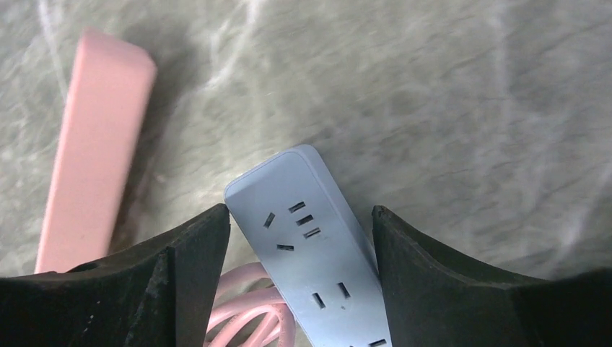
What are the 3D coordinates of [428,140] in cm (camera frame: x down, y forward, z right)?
(-1.4, 14.1, 5.3)

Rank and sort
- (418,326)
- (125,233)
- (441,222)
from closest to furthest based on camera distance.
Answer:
(418,326), (441,222), (125,233)

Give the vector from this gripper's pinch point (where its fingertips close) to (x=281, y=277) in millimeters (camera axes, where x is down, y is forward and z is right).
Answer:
(28, -12, -8)

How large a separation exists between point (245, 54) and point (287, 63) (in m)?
0.022

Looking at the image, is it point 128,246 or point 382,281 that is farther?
point 128,246

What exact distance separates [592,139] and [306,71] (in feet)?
0.405

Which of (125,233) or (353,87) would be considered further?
(125,233)

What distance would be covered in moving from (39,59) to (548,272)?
0.941ft

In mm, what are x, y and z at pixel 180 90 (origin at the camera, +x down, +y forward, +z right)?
(-42, 162, -68)

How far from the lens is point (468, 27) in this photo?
12.8cm

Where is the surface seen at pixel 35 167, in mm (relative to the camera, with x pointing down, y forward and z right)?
(-3, 193, -173)

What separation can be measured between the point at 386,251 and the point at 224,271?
10.2 cm

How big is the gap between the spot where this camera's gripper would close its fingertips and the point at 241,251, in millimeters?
49

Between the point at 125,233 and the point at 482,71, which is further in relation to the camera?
the point at 125,233

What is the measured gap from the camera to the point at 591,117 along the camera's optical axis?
0.125 meters

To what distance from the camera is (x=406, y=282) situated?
0.094m

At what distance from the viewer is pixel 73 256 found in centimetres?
14.6

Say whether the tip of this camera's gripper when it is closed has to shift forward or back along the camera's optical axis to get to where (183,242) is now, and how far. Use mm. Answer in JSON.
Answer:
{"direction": "back", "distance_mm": 53}

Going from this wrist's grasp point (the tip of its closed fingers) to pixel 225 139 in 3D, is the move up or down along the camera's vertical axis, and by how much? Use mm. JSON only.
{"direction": "up", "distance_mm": 36}

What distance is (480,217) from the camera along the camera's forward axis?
0.468 feet

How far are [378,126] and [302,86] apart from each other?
4.1cm

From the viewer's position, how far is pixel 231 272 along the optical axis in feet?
0.547

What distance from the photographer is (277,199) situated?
12.9 centimetres

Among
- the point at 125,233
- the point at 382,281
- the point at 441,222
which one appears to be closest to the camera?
the point at 382,281

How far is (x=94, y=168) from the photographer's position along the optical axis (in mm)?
135

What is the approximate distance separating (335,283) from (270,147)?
0.071 metres

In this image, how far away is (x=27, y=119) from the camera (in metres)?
0.187
